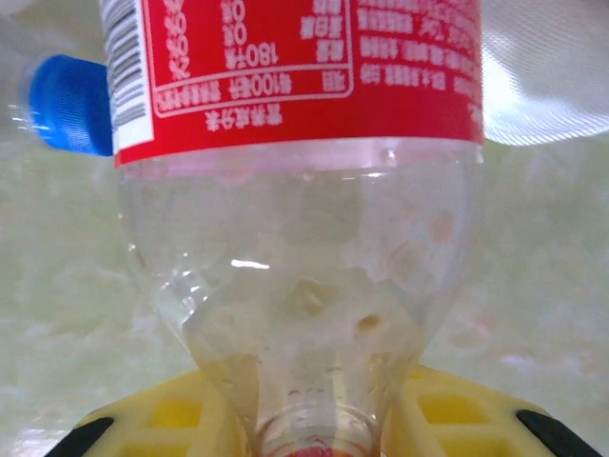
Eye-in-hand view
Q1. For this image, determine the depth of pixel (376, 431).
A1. 6.2 cm

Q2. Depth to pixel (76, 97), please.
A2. 11.2 cm

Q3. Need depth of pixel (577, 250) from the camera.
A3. 15.9 cm

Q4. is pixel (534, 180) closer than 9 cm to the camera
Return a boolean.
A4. false

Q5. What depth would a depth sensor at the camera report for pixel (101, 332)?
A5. 15.7 cm

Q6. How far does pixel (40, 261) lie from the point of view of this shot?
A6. 15.7 cm

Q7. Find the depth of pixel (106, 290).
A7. 15.7 cm

